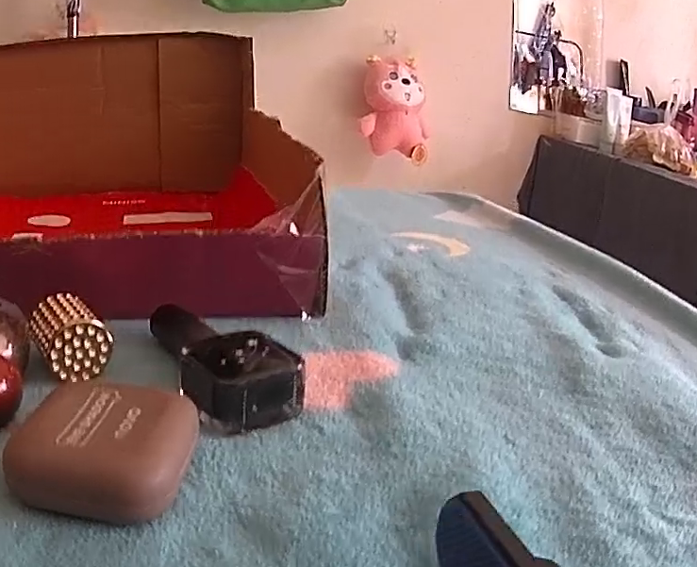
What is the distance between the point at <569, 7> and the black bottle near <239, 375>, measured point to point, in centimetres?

157.6 centimetres

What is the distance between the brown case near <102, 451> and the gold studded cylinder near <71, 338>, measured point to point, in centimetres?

6.9 centimetres

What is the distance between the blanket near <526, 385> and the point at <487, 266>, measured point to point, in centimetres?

16.0 centimetres

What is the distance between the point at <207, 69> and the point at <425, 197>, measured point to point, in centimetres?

25.7 centimetres

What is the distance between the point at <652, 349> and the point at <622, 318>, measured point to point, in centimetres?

4.1 centimetres

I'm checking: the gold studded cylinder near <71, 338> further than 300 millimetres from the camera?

no

